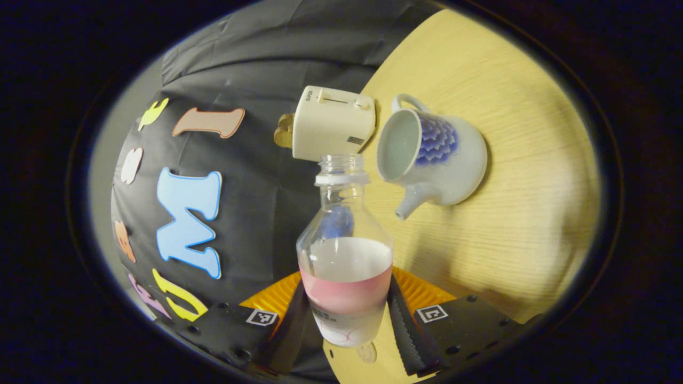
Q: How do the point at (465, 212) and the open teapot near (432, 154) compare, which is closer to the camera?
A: open teapot near (432, 154)
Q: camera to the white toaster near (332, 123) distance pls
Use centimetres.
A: 29.6
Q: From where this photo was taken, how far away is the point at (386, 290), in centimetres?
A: 9.7
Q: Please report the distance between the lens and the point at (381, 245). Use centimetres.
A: 9.3
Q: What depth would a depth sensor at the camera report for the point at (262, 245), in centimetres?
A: 46.0
